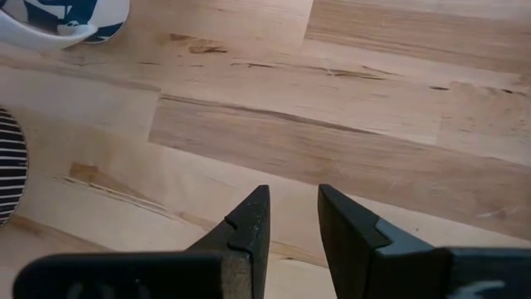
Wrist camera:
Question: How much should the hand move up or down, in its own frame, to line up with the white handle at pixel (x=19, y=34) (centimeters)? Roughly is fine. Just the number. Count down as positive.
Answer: -6

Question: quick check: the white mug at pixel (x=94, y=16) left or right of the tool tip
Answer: left

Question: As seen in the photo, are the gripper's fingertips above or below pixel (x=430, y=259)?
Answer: above

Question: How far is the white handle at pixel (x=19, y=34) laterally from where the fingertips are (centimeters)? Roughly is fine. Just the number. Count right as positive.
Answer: -15

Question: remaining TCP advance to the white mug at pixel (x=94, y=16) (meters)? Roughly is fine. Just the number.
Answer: 0.12

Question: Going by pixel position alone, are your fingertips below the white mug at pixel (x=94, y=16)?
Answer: yes

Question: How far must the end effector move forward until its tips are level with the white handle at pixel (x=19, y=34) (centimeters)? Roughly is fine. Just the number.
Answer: 6

